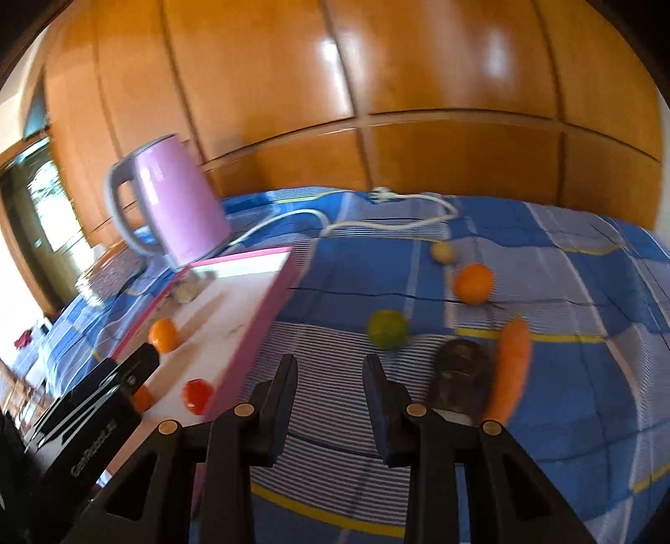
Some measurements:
An arm moving in from the image's right side grabs the first object it reaches horizontally. Which is it, the green citrus or the carrot? Answer in JSON. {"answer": "the carrot"}
With pixel x growing to the right, is the x of the pink kettle minus the x of the small pale round fruit at (x=443, y=252) negative or positive? Answer in JSON. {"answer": "negative"}
If a person described the green citrus as being to the left of the pink kettle here, did they get it right? Answer in JSON. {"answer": "no"}
Suppose a cable pulls the green citrus and the pink kettle toward the lens at the same speed. Does the green citrus arrive first? Answer in JSON. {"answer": "yes"}
